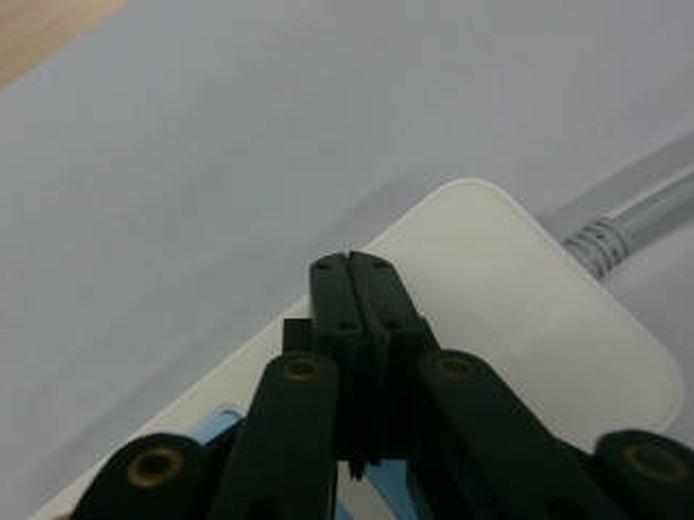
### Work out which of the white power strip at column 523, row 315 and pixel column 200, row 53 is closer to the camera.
That would be the white power strip at column 523, row 315.

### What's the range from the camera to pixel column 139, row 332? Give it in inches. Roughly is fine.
It's roughly 6 inches from the lens.

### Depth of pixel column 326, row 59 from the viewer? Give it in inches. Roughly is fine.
Roughly 7 inches from the viewpoint.

